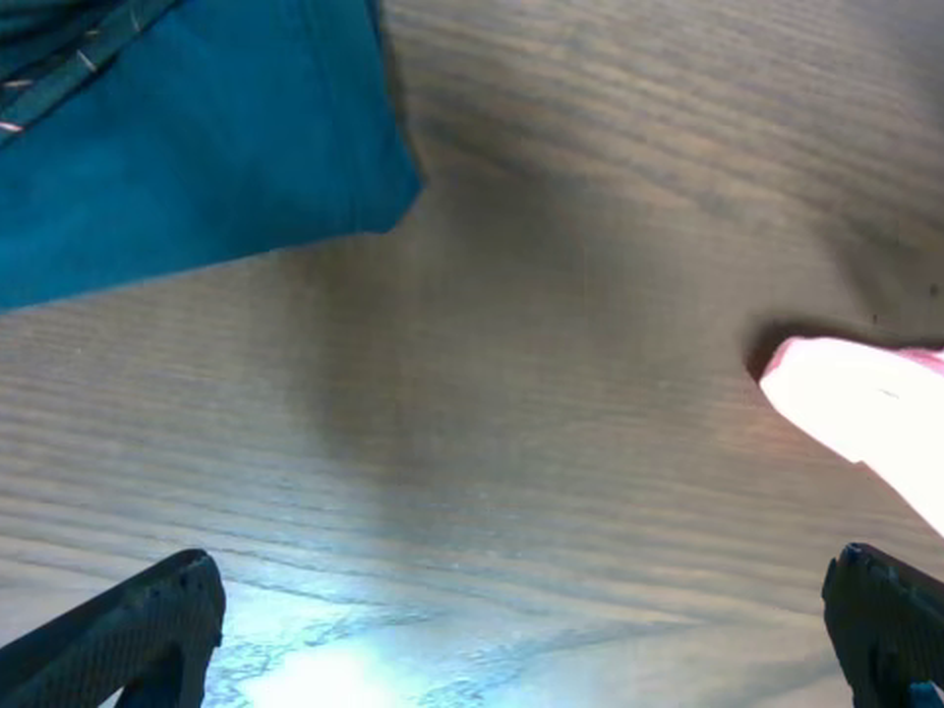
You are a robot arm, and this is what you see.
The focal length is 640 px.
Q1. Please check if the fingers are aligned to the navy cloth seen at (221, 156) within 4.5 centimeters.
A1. nope

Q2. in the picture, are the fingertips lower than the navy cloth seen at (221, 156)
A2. yep

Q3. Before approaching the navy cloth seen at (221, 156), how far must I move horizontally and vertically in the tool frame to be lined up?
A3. left: 9.6 centimeters, up: 4.0 centimeters

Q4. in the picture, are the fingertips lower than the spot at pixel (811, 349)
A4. yep

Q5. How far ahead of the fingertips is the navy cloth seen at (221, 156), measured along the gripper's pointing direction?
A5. around 13.6 centimeters

